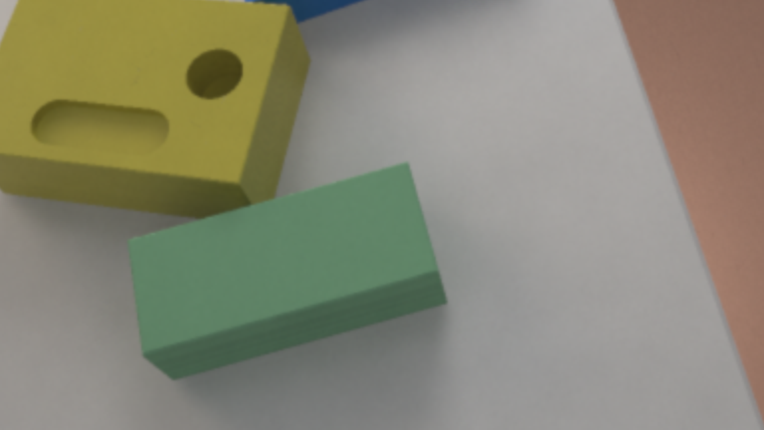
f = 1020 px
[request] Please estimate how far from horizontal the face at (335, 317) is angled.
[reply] roughly 90°
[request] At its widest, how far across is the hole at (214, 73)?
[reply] roughly 0.02 m
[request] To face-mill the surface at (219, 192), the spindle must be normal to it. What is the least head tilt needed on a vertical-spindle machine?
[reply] roughly 90°
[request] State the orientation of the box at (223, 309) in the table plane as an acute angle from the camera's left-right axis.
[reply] roughly 13°
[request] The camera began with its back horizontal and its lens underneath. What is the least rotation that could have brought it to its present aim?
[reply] roughly 26°
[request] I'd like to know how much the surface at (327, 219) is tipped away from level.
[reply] roughly 0°
